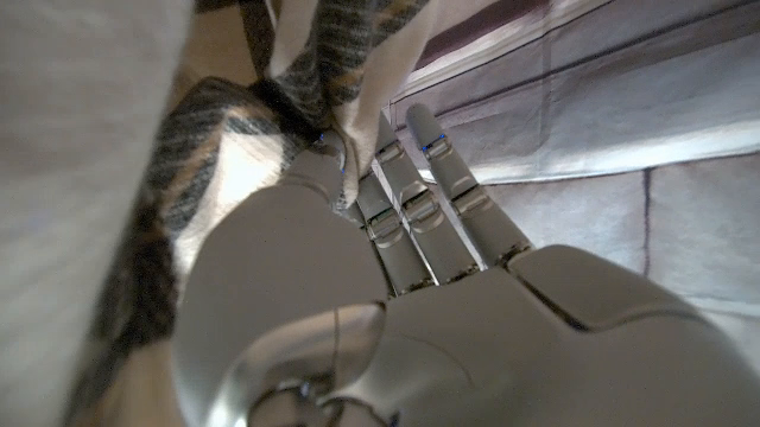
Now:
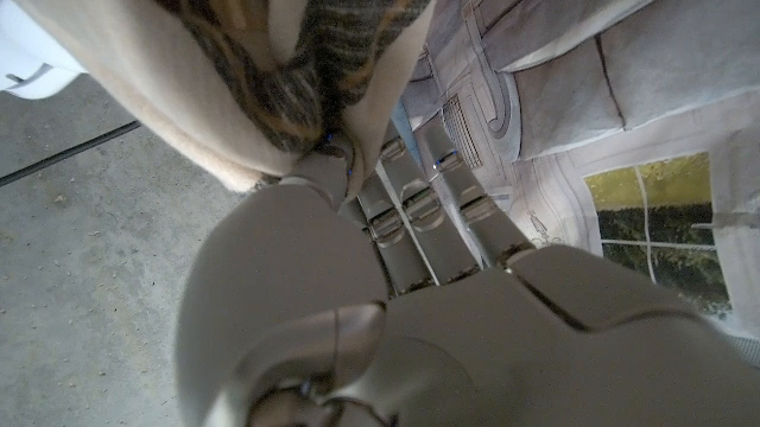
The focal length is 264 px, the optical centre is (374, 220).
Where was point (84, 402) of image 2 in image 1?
out of view
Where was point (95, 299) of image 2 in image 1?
out of view
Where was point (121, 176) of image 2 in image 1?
out of view
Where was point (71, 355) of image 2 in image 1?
out of view
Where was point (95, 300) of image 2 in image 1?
out of view
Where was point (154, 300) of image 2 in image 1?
out of view
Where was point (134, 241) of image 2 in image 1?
out of view
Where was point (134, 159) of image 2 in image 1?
out of view
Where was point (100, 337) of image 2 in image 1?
out of view
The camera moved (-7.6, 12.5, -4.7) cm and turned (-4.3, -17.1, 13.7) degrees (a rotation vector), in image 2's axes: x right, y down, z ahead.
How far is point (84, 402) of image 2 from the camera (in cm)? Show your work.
Same point in image 1: out of view, so can't triangulate
Depth ≈ 58.3 cm
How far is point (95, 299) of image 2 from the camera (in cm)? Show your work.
Same point in image 1: out of view, so can't triangulate
Depth ≈ 58.6 cm
